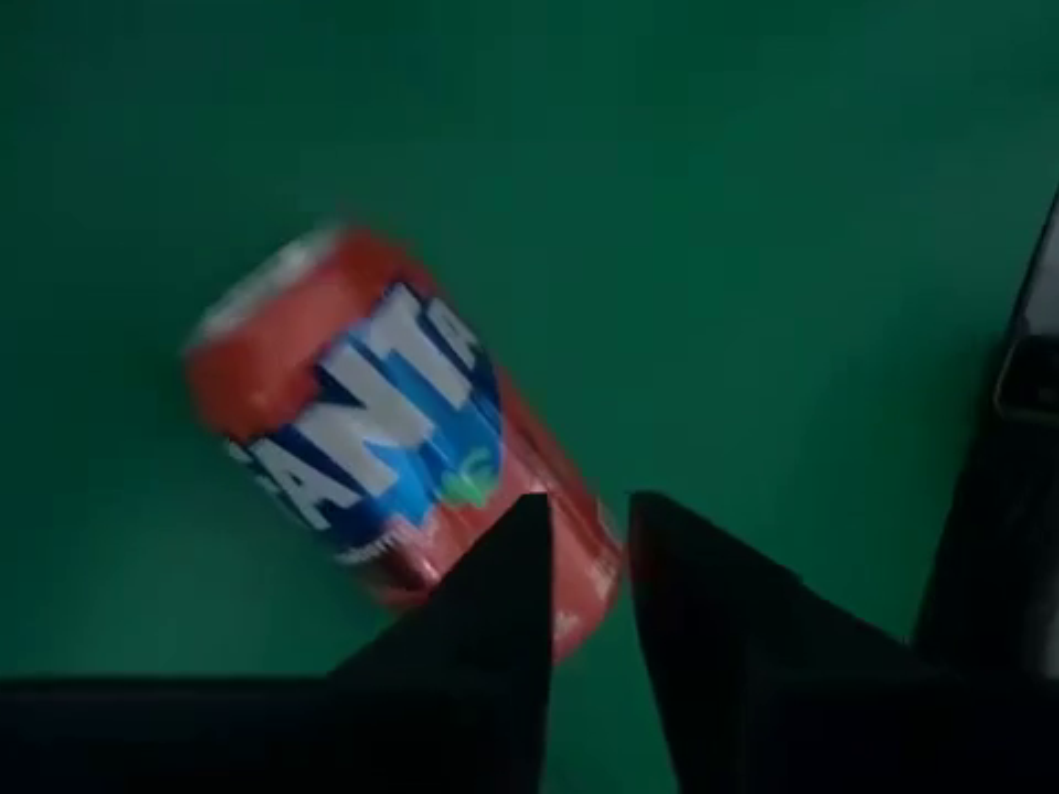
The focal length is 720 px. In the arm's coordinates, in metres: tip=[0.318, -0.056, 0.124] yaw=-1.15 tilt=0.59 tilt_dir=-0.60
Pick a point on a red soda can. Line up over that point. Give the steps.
Red soda can: at (358, 398)
Where the gripper would land: (437, 479)
Offset right in the picture: about -0.018 m
Offset up in the picture: about 0.019 m
Picture right, in the arm's axes = (cos(yaw), sin(yaw)) = (cos(-1.15), sin(-1.15)) = (0.408, -0.913)
Picture up, in the arm's axes = (-sin(yaw), cos(yaw)) = (0.913, 0.408)
Move = offset right * picture right + offset up * picture up = -0.018 * (0.408, -0.913) + 0.019 * (0.913, 0.408) = (0.010, 0.024) m
New position = tip + move = (0.318, -0.056) + (0.010, 0.024) = (0.328, -0.032) m
Distance to move = sqrt(0.010^2 + 0.024^2) = 0.026 m
Lined up already (within 0.02 m)? 0.026 >= 0.02, so no
